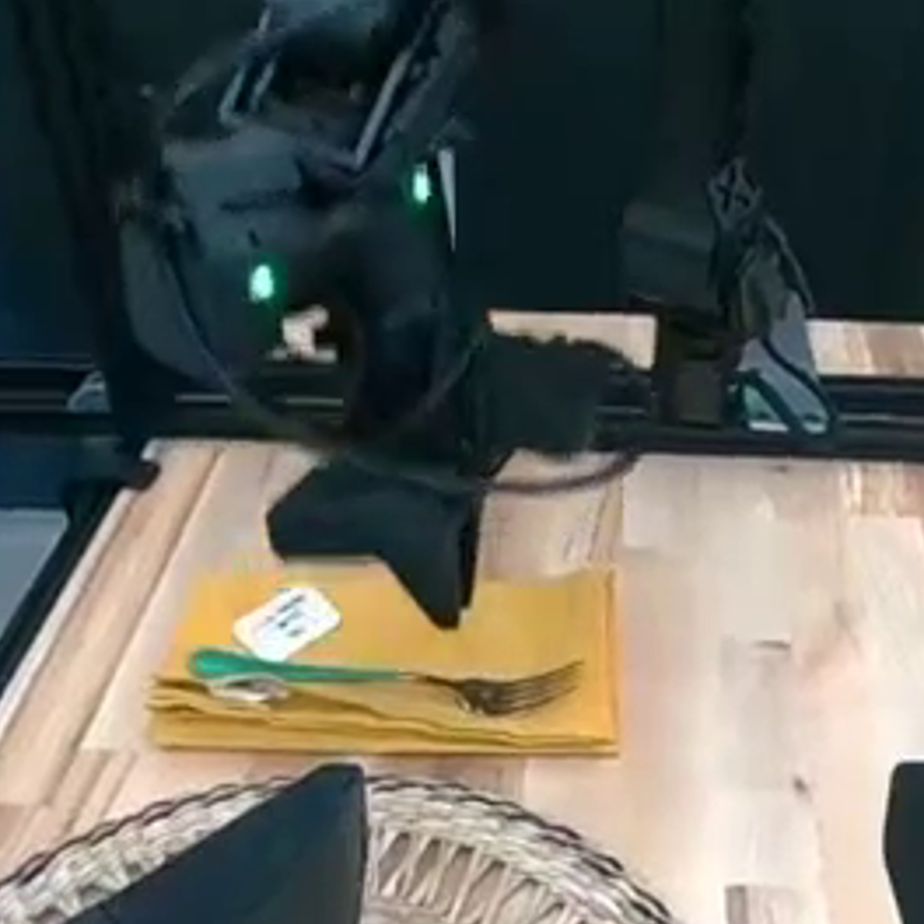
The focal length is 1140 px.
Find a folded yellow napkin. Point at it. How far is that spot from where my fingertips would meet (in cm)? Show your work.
Where the fingertips would meet: at (627, 802), depth ≈ 10.9 cm
Folded yellow napkin: at (547, 638), depth ≈ 58.7 cm
Ahead = object depth − fingertip depth = 58.7 − 10.9 = 47.8 cm
Right of the fingertips ≈ 0.6 cm
Down from the fingertips ≈ -0.3 cm
Distance = √(ahead² + right² + down²) = √(47.8² + 0.6² + (-0.3)²) = 47.8 cm
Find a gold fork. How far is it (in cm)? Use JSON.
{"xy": [488, 694], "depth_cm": 55.6}
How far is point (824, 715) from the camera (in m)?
0.564
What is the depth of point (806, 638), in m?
0.605
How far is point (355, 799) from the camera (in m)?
0.100
